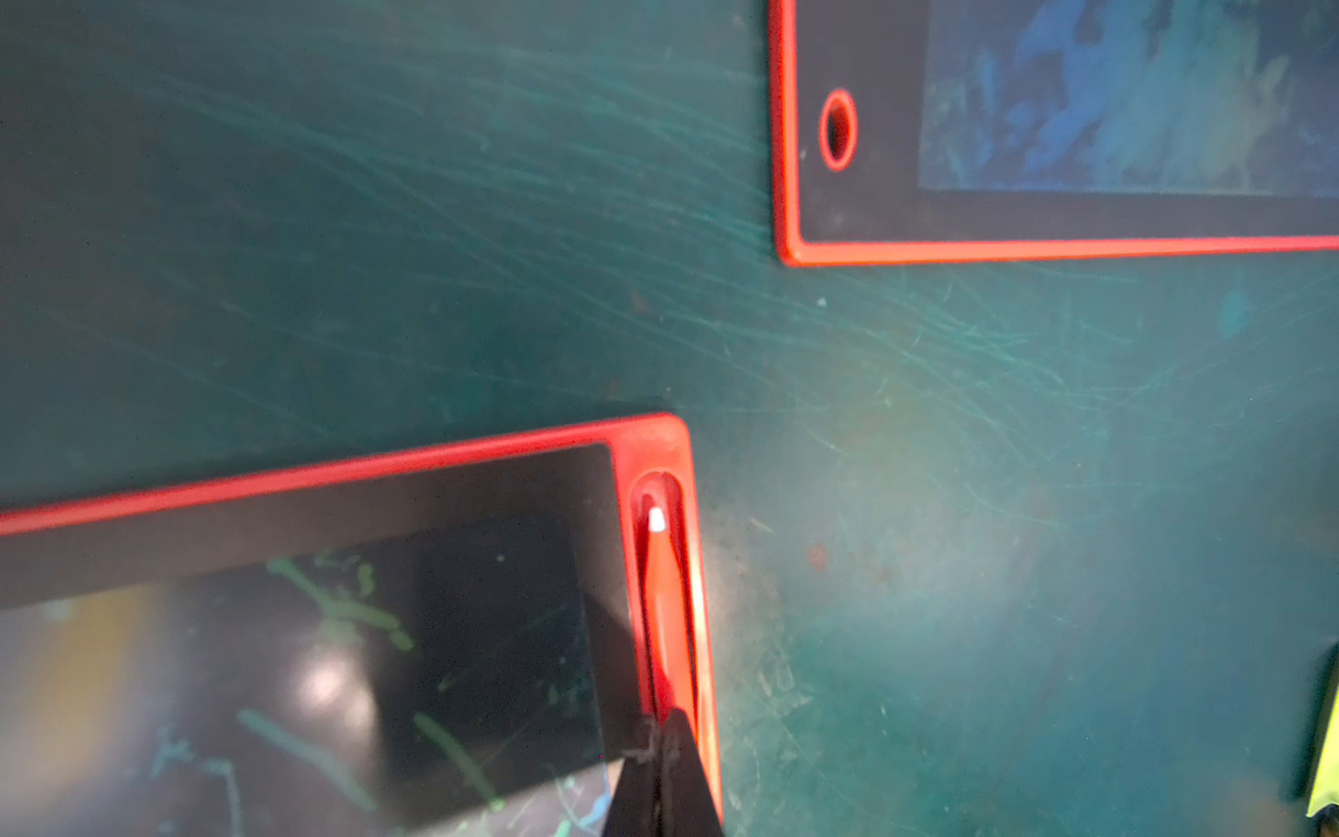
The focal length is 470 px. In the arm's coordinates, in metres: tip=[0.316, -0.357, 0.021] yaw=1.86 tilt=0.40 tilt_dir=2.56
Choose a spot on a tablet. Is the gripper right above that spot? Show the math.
Tablet: pixel (983, 129)
Going straight down, the gripper lands at: (661, 711)
Offset right in the image ~ 0.068 m
Offset up in the image ~ 0.107 m
Image right, in the arm's axes = (cos(yaw), sin(yaw)) = (cos(1.86), sin(1.86)) = (-0.285, 0.958)
Image up, in the arm's axes = (-sin(yaw), cos(yaw)) = (-0.958, -0.285)
Move = offset right * image right + offset up * image up = 0.068 * (-0.285, 0.958) + 0.107 * (-0.958, -0.285) = (-0.122, 0.035) m
Target = tip + move = (0.316, -0.357) + (-0.122, 0.035) = (0.194, -0.322) m
Length of the move = sqrt((-0.122)**2 + 0.035**2) = 0.127 m
Lined up (within 0.02 m)? 0.127 >= 0.02, so no
